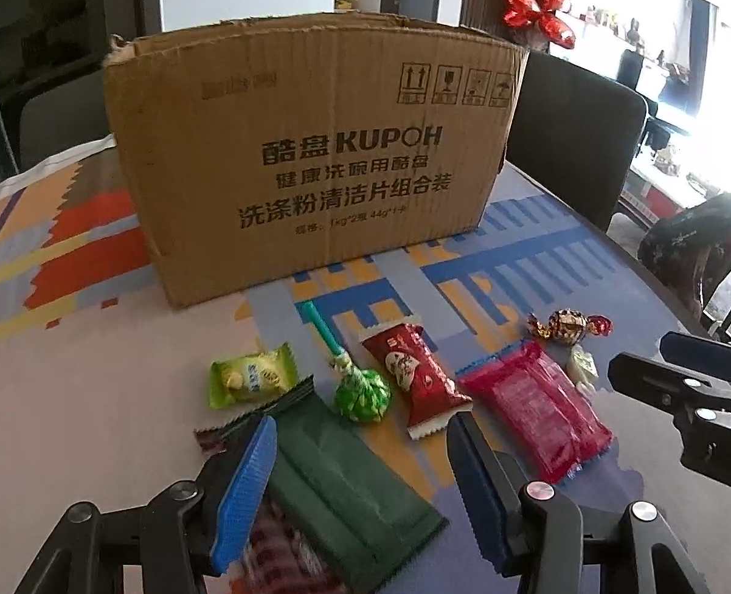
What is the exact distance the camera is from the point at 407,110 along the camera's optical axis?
0.593ft

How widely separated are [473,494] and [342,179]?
0.548 ft

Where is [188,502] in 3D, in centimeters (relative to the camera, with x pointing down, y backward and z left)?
(4.4, -6.6, 3.9)

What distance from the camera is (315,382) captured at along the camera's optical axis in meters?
0.18

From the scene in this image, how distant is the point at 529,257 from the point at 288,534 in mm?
249

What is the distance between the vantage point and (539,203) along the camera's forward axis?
0.33m

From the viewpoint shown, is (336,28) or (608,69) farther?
(608,69)

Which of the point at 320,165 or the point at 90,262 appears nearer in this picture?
the point at 320,165

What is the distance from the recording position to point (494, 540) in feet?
0.21

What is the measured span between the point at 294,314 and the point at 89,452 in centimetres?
14.1

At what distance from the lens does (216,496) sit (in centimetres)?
7.0

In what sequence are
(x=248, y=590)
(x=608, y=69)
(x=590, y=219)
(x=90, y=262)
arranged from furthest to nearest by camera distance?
(x=608, y=69) > (x=590, y=219) > (x=90, y=262) > (x=248, y=590)

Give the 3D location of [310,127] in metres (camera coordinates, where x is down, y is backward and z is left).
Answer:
(-0.082, -0.167, 0.026)

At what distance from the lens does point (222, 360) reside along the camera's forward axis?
0.616 feet

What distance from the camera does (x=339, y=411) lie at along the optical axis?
0.554ft

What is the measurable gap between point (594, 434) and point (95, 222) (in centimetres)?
41.4

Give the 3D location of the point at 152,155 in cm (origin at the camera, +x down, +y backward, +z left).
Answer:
(-6.4, -13.9, 9.4)

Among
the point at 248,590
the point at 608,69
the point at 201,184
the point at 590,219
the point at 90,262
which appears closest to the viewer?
the point at 248,590

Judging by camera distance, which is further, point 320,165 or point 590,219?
point 590,219

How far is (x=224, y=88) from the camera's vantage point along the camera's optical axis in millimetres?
134

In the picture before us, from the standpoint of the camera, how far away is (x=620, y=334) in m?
0.22

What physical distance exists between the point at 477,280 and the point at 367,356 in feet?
0.33

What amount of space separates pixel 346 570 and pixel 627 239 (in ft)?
7.05
